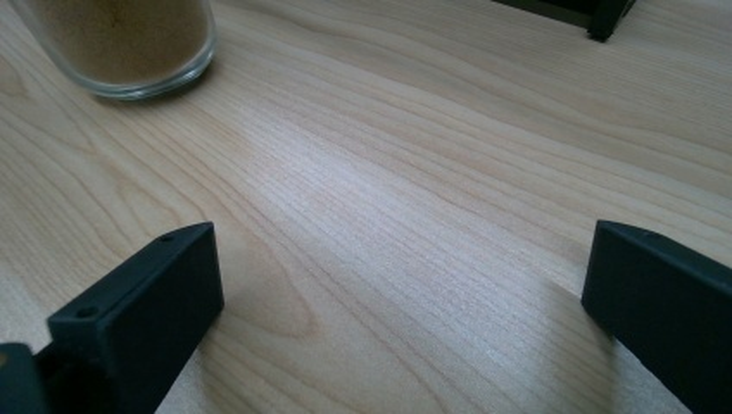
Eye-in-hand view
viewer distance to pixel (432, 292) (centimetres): 13.1
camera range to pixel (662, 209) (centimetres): 15.3
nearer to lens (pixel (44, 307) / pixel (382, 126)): pixel (44, 307)
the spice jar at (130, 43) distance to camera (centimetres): 16.5
